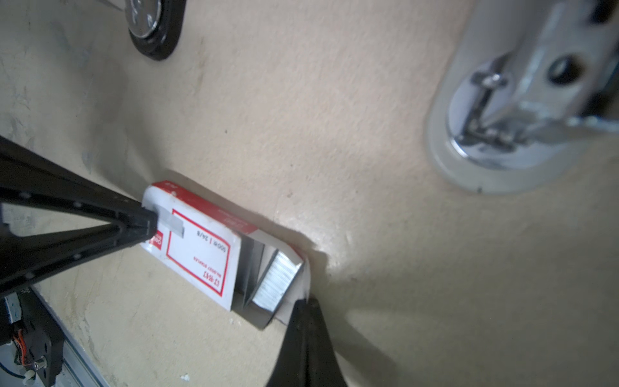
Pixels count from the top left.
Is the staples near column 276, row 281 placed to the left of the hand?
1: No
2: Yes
2
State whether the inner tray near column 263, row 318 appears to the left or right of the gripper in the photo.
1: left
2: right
1
